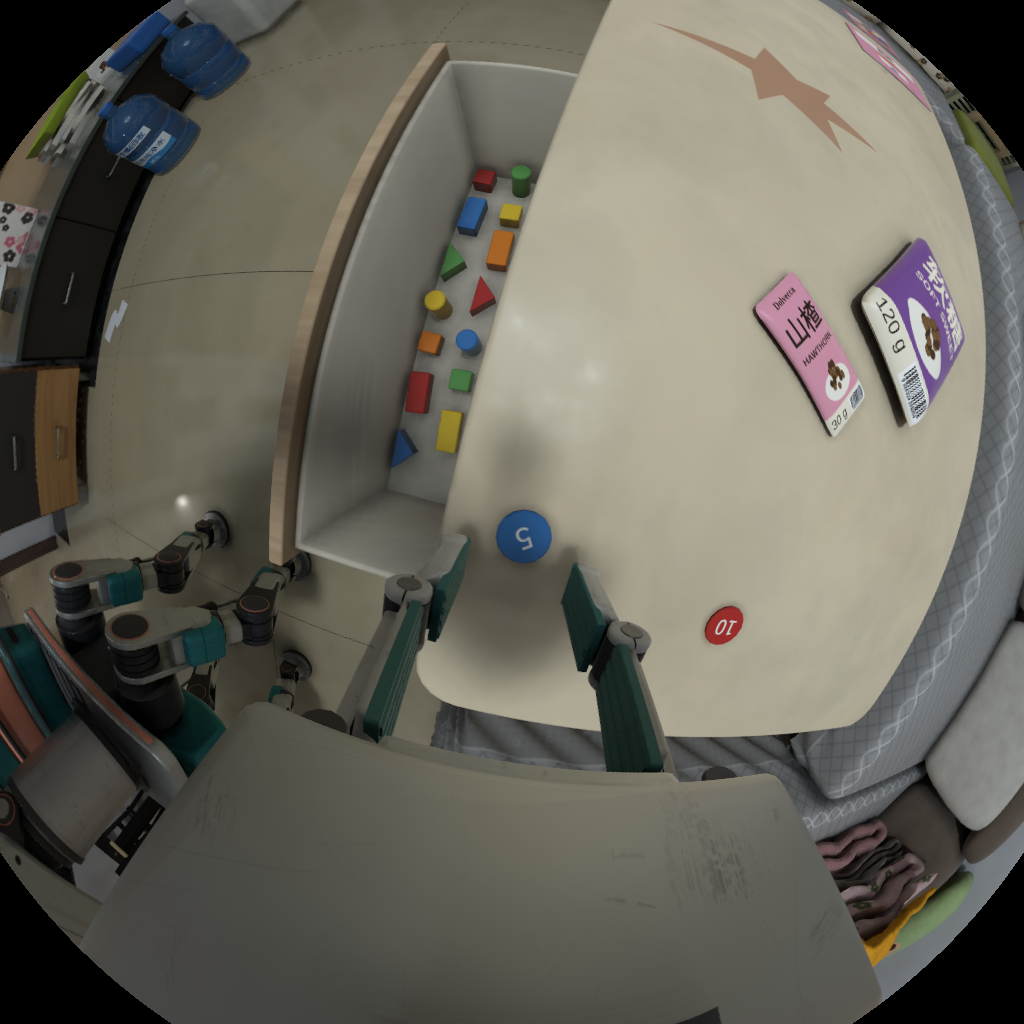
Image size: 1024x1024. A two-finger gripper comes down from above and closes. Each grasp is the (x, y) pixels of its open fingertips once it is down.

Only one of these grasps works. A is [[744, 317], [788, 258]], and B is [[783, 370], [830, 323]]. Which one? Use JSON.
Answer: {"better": "B", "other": "slips"}

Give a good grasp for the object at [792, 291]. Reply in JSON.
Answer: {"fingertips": [[790, 384], [835, 328]]}

